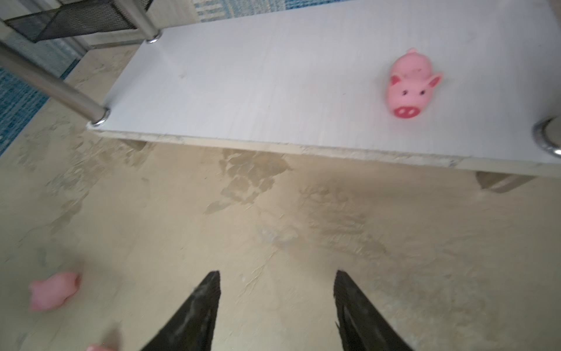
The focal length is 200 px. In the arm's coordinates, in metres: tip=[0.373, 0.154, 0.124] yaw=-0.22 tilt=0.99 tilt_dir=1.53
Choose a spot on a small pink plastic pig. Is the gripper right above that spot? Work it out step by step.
Small pink plastic pig: at (413, 82)
Spot straight below the gripper: (304, 287)
Error right in the picture ~ 0.101 m
Error up in the picture ~ 0.122 m
Picture right, in the arm's axes = (cos(yaw), sin(yaw)) = (cos(-0.22), sin(-0.22)) = (0.976, -0.218)
Picture up, in the arm's axes = (-sin(yaw), cos(yaw)) = (0.218, 0.976)
Move = error right * picture right + error up * picture up = 0.101 * (0.976, -0.218) + 0.122 * (0.218, 0.976) = (0.125, 0.097) m
Target = tip + move = (0.373, 0.154) + (0.125, 0.097) = (0.498, 0.251) m
Distance to move = sqrt(0.125**2 + 0.097**2) = 0.158 m
Lined up (within 0.02 m)? 0.158 >= 0.02, so no
